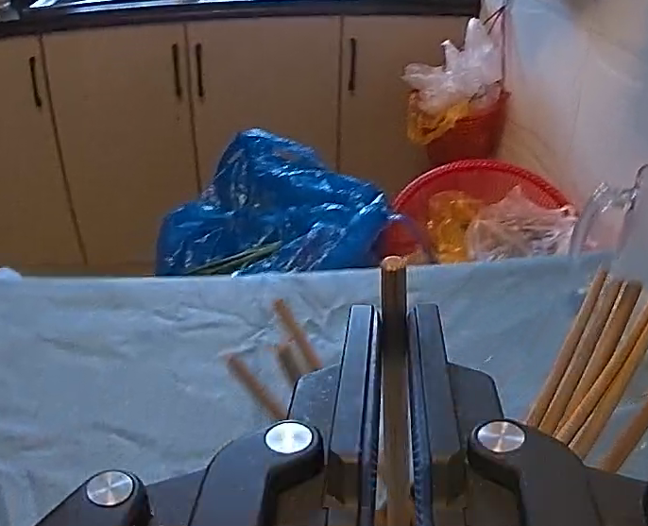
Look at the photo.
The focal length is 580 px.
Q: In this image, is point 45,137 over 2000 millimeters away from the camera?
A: no
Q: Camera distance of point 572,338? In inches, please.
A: 9.8 inches
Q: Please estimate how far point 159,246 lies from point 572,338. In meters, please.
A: 0.663 meters
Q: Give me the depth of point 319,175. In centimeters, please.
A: 84.9 centimeters
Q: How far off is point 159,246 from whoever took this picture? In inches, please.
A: 31.9 inches
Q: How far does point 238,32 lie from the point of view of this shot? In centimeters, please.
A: 125.8 centimeters
